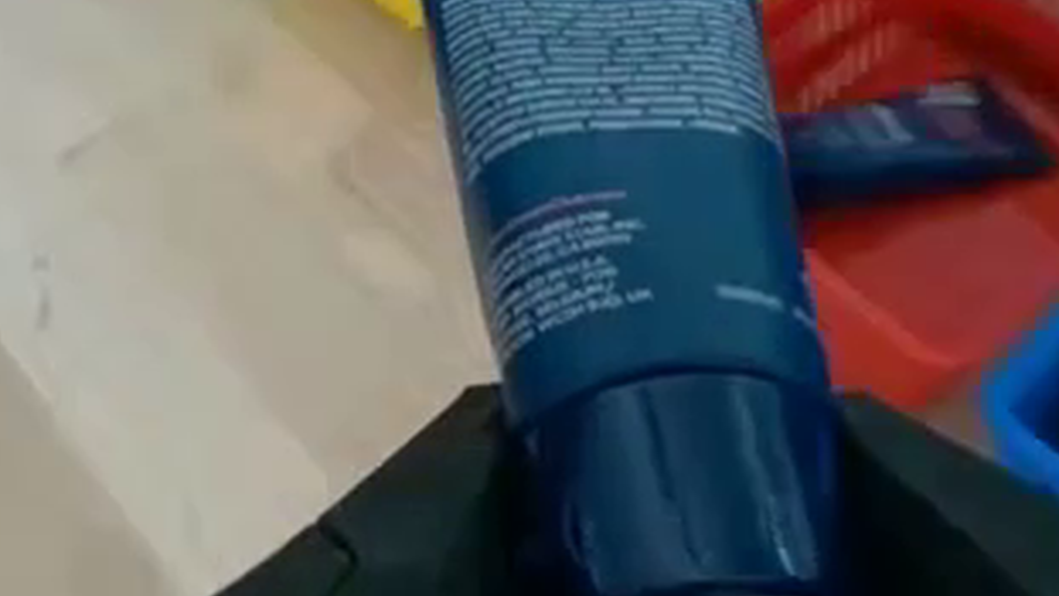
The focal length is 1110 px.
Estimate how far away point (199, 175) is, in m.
0.377
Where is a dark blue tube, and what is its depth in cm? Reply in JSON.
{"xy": [614, 134], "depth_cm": 9.5}
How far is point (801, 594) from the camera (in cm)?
8.0
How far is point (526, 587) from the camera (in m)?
0.085
